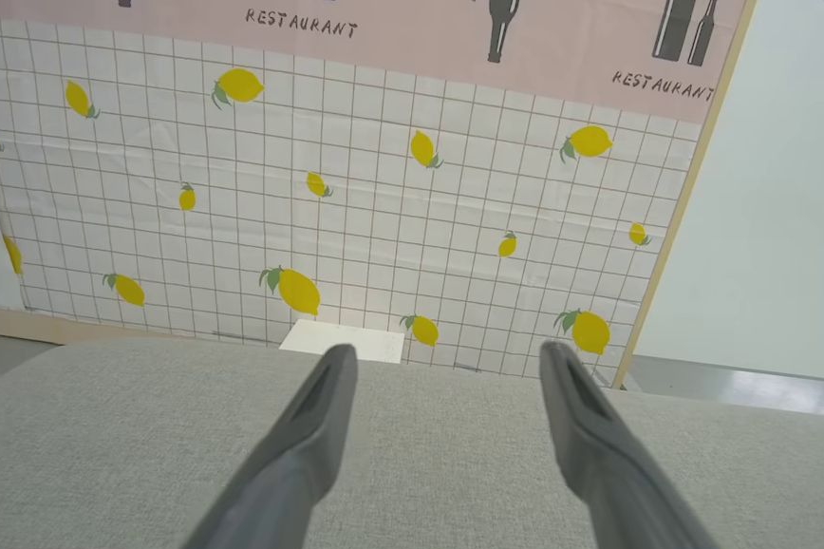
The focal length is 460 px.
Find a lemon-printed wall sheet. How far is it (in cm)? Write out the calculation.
Pixel: (271, 186)
Endpoints: (294, 321), (335, 61)
Apparent size = sqrt((335 - 294)^2 + (321 - 61)^2) = 263 px
Real size ≈ 47.3 cm
Depth = focal length * real size / apparent size = 460 * 47.3 / 263 = 82.7 cm
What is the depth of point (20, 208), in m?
0.845
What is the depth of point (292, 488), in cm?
7.2
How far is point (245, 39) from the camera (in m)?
0.718
